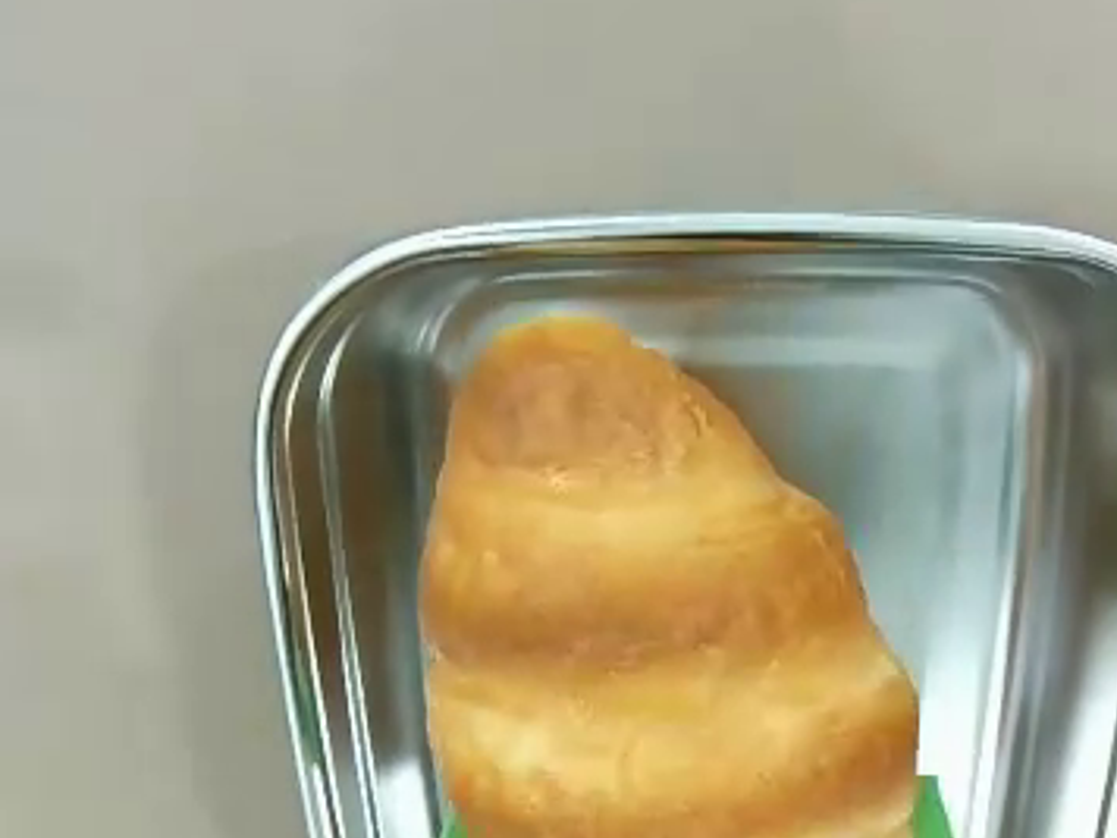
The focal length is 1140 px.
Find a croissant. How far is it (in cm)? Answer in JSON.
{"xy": [676, 704], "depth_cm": 10.4}
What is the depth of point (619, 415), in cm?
10.7
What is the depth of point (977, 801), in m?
0.215
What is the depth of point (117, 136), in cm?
17.6
